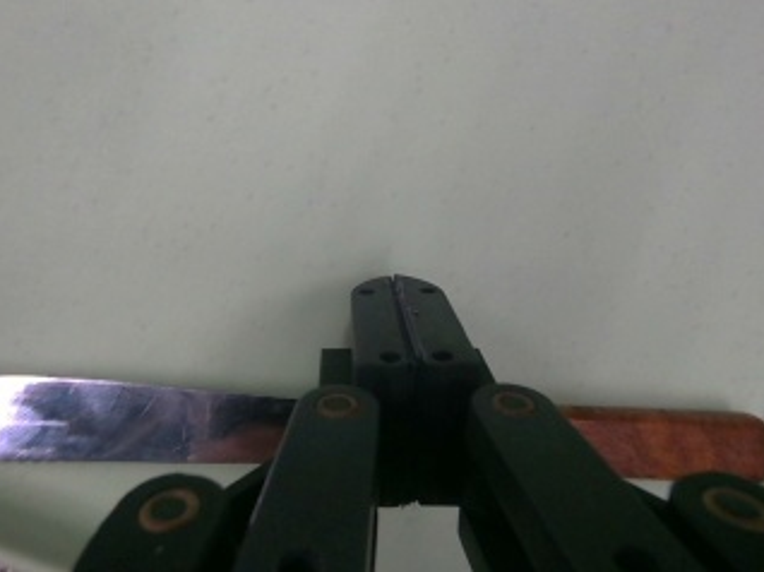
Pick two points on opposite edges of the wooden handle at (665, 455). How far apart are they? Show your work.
Physical size ≈ 1.6 cm
Edge pixels: (665, 479), (667, 412)
Apparent size = √((667 - 665)² + (479 - 412)²) = 67 px
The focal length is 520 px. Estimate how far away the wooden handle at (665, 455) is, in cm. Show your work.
Depth = focal length × physical size / apparent size = 520 × 1.6 / 67 = 12.4 cm
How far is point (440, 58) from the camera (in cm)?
12.2
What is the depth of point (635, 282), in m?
0.134
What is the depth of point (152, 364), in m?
0.112
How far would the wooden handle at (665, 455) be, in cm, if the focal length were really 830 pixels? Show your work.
Depth = focal length × physical size / apparent size = 830 × 1.6 / 67 = 19.8 cm
